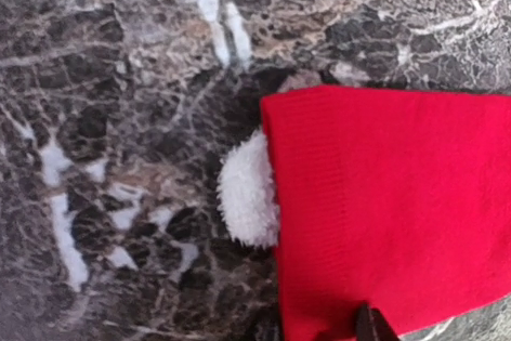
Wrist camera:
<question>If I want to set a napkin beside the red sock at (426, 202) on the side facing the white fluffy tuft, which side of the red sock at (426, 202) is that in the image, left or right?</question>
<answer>left</answer>
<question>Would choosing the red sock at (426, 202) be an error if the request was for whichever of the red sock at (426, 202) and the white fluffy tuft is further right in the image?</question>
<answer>no</answer>
